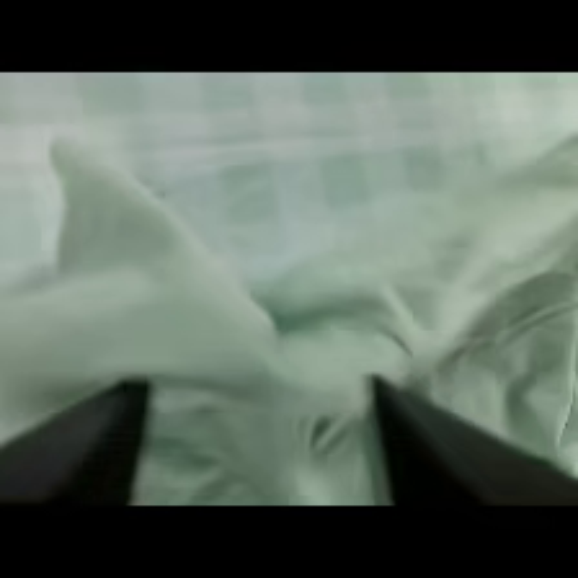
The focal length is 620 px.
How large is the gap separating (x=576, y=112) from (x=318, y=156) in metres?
0.289

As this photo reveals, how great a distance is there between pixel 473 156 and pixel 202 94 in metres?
0.234

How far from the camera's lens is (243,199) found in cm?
39.6

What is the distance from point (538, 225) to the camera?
51.9 cm

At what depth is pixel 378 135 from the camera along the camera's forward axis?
1.484 ft

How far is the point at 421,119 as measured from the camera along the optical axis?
1.547 feet

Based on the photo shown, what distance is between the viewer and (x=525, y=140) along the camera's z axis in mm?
530

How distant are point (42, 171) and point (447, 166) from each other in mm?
301

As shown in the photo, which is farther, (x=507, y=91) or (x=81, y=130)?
(x=507, y=91)

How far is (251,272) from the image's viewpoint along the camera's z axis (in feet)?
1.293

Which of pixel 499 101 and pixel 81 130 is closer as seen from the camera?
pixel 81 130

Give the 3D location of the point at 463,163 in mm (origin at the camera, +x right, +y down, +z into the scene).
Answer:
(153, -107, 491)

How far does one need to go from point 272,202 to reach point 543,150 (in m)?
0.275

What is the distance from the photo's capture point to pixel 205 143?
0.387 m

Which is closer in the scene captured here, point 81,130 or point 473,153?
point 81,130

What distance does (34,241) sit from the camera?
337mm

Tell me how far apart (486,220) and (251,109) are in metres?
0.214

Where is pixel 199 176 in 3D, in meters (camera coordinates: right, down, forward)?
(-0.043, -0.076, 0.383)

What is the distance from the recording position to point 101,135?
35.9 cm

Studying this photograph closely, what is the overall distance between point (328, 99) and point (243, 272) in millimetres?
141

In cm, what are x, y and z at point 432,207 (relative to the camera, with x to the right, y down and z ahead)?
(12.4, -7.0, 47.1)
